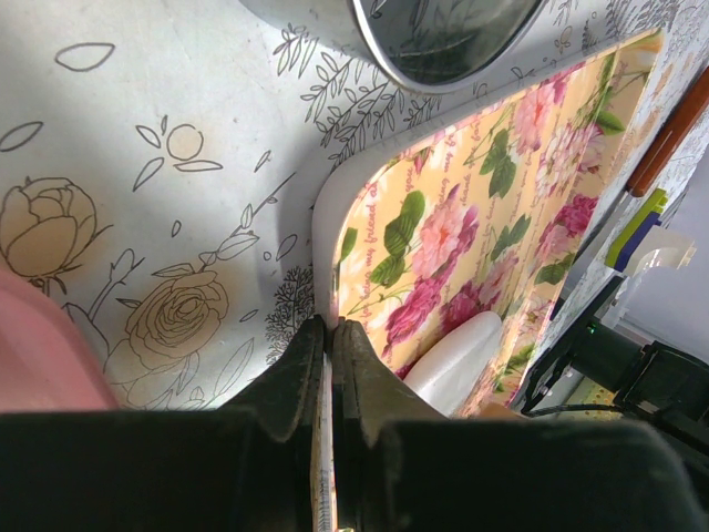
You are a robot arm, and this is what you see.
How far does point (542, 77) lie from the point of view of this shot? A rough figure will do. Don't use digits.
eighteen centimetres
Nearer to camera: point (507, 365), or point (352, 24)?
point (352, 24)
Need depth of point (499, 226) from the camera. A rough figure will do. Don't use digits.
twenty-three centimetres
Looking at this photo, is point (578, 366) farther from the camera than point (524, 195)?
yes
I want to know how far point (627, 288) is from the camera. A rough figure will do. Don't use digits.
seventy-six centimetres
